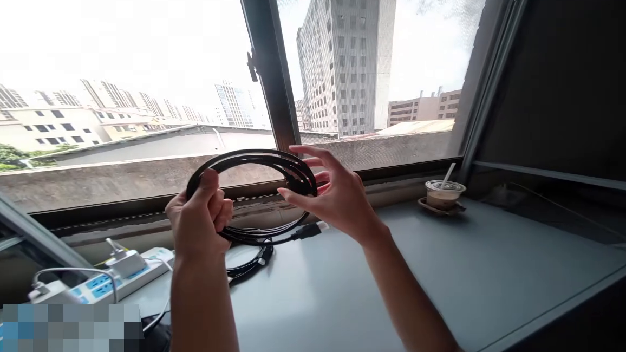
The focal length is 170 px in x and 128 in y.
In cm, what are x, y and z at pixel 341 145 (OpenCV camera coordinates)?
(38.4, -53.4, 223.5)

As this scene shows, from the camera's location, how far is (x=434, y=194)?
48.4 centimetres

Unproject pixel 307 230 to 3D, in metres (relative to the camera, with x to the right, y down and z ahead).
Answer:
(-0.007, 0.089, 0.207)

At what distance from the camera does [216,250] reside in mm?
174

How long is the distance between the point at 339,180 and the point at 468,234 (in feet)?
1.520

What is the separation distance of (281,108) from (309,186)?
336mm

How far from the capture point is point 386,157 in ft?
7.285

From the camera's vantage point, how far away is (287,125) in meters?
0.452

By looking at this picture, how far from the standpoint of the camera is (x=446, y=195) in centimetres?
46.7

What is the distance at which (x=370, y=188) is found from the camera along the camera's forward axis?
0.577 meters

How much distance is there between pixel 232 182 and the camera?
205.6 centimetres

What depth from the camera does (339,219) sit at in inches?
6.36

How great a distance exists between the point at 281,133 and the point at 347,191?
357 millimetres

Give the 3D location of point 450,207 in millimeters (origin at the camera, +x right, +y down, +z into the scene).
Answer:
(401, 123, 470)

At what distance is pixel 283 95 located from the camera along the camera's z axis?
42.1 cm
